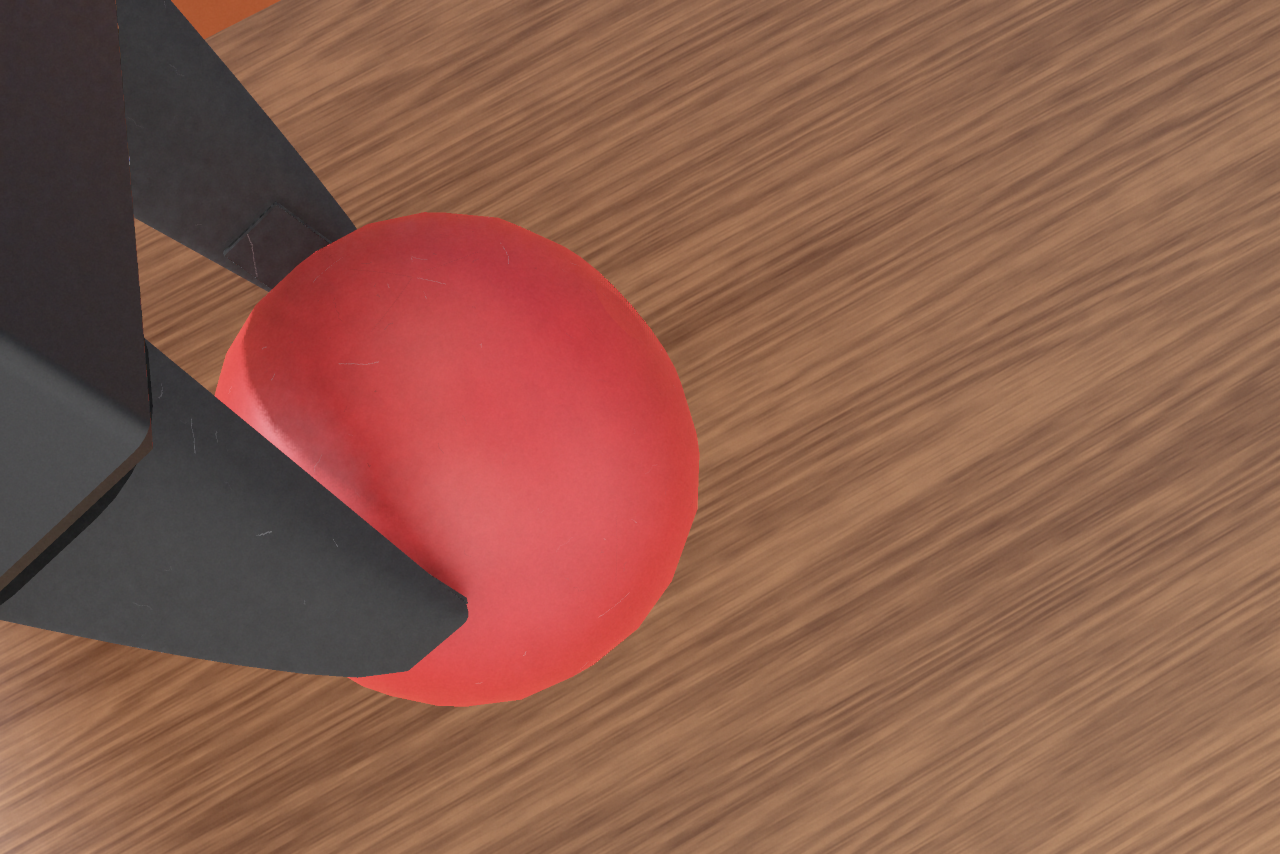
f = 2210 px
Q1. the camera and the point at <597, 85> more than 640 millimeters apart?
A1. Yes.

Q2. How far into the scene is the point at <497, 75>, counting from the camera?
A2. 1304 millimeters.

Q3. does the camera sit more than 800 millimeters from the point at <248, 291>
A3. Yes.

Q4. Judge whether the point at <539, 433> lies more than 200 millimeters away from the camera.
A4. Yes.

